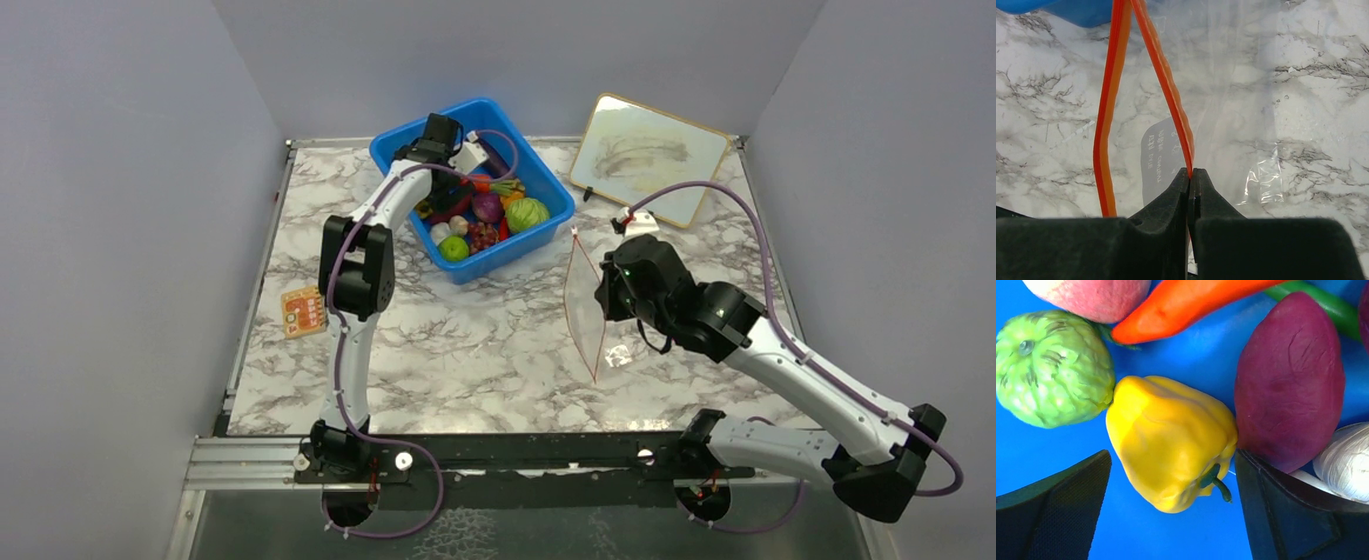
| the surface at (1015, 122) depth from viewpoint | 0.424m |
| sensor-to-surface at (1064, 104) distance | 0.404m |
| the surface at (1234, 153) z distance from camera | 0.345m |
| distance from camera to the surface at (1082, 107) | 0.397m |
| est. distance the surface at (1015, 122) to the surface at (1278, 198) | 0.420m |
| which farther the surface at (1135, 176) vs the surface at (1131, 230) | The surface at (1135, 176) |
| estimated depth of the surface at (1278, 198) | 0.331m |
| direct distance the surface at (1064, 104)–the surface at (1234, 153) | 0.269m |
